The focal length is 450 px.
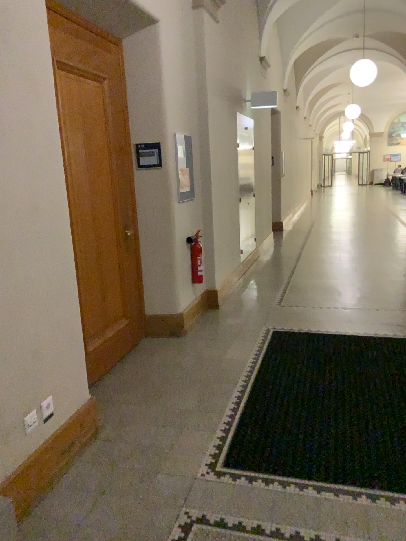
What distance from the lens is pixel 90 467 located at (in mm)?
2328

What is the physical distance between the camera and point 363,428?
255 cm

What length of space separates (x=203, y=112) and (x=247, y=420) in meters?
3.14

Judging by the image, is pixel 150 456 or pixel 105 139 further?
pixel 105 139

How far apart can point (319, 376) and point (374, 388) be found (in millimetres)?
378

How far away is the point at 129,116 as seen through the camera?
3.65 meters

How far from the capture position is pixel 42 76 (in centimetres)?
216

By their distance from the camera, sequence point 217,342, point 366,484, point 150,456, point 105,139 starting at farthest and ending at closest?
point 217,342 → point 105,139 → point 150,456 → point 366,484

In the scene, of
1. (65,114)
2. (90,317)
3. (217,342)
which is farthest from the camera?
(217,342)

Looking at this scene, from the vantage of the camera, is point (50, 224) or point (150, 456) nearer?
point (50, 224)

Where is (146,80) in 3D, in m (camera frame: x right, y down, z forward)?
(-0.46, -1.52, 3.68)

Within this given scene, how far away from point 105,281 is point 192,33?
262 cm

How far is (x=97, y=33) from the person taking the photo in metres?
3.31

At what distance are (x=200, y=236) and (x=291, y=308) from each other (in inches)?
48.0

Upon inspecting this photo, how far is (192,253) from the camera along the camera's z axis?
15.1ft

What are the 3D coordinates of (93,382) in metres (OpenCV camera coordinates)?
(-0.78, 0.84, 3.21)

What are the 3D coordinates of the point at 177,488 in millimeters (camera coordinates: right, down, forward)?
(-116, 1064, 2131)

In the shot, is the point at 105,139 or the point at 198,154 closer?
the point at 105,139

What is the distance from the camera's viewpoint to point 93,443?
2.53 meters

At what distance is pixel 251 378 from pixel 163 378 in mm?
651

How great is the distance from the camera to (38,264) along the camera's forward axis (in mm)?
2133

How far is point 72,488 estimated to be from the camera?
218cm

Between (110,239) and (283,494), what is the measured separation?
87.2 inches
